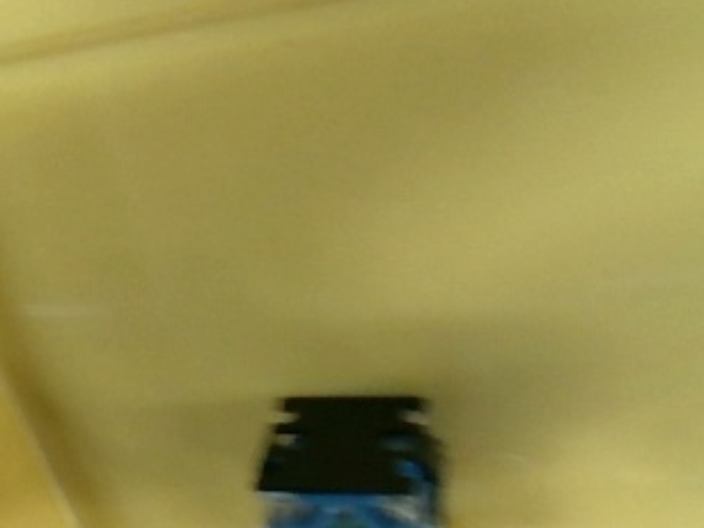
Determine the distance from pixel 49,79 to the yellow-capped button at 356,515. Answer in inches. about 4.0 in
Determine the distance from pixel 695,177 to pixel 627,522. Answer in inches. about 3.3 in
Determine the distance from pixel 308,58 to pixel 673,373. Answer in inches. about 3.6 in
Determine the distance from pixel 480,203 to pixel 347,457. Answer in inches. about 2.2 in
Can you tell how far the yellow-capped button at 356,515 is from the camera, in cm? about 17.2 cm
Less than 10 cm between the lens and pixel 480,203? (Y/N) N
